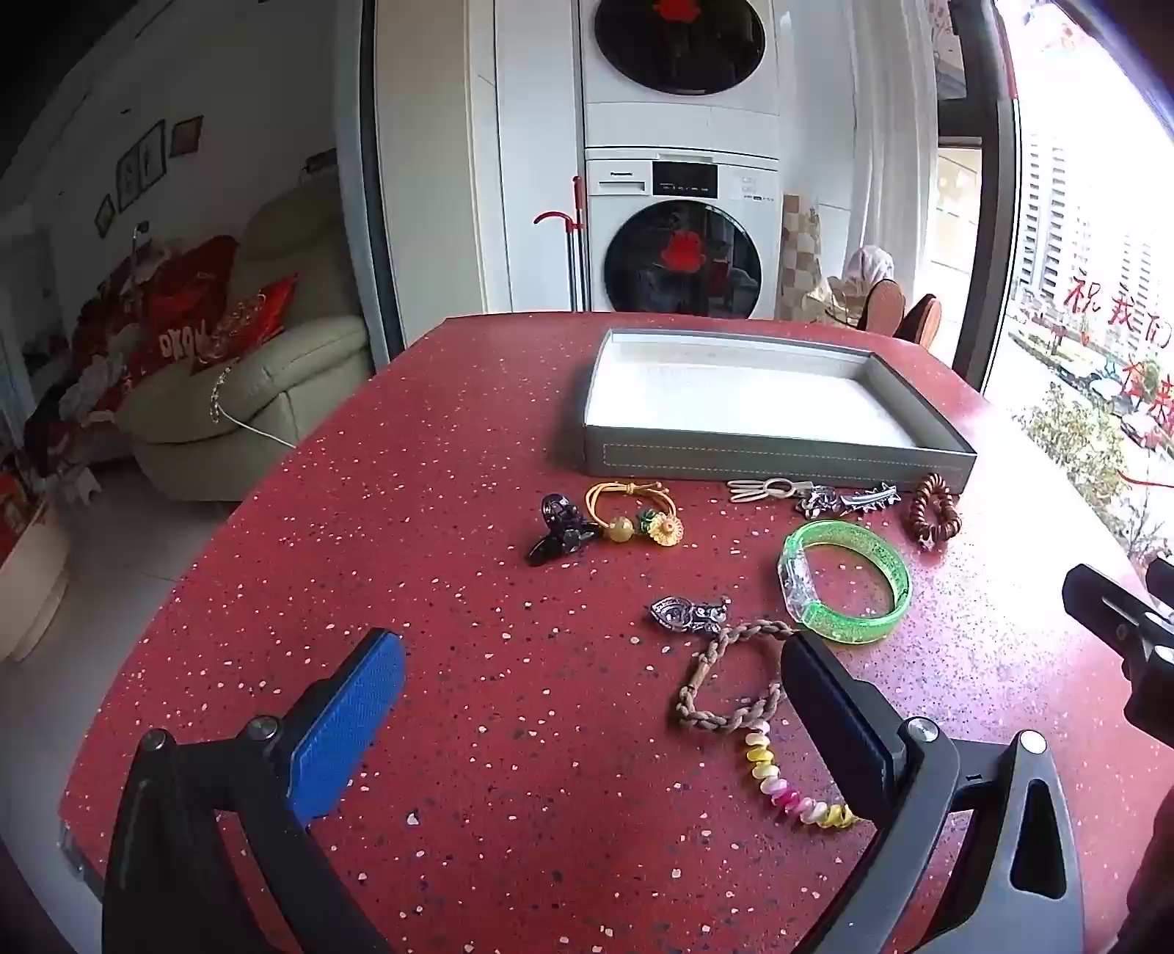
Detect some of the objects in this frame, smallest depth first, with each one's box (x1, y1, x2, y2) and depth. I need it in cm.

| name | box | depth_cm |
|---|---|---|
| brown braided bracelet | [675, 619, 795, 733] | 14.9 |
| green plastic bracelet | [778, 521, 912, 644] | 19.0 |
| silver hair clip | [650, 597, 731, 636] | 19.6 |
| black hair claw clip | [527, 494, 602, 567] | 22.8 |
| brown coiled hair tie | [909, 474, 961, 550] | 25.1 |
| silver hair clip | [795, 484, 901, 520] | 25.5 |
| gray rectangular tray | [584, 330, 977, 493] | 36.6 |
| beige leather sofa | [117, 175, 373, 501] | 85.7 |
| red pillow | [194, 274, 297, 370] | 106.4 |
| white washing machine | [587, 150, 781, 318] | 118.1 |

